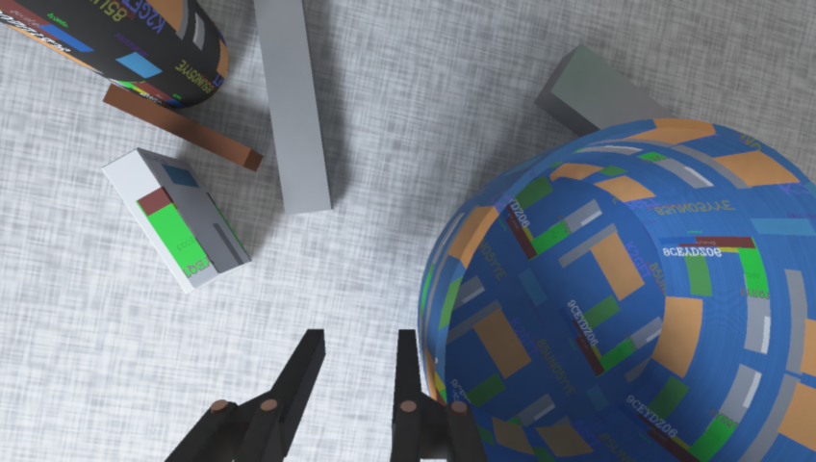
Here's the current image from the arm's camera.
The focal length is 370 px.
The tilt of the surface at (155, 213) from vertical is 90 degrees.
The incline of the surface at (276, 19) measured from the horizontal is 0 degrees.
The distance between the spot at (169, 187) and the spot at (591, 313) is 23.5 cm.
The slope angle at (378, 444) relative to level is 0 degrees.
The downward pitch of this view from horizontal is 83 degrees.
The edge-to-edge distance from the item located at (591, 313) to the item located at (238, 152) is 10.1 cm.
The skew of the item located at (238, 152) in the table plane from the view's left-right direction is 25 degrees.
